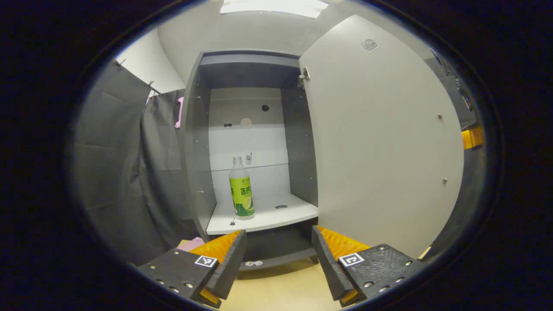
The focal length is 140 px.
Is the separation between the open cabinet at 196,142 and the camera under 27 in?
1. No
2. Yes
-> 2
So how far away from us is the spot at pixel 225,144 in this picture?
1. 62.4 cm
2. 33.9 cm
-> 1
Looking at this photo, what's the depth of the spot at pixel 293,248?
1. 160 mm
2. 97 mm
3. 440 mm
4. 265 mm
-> 3
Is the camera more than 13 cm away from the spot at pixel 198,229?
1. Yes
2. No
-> 1
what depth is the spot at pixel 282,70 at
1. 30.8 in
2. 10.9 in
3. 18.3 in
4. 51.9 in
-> 3
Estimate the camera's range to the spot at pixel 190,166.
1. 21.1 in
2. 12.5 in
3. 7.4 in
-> 2
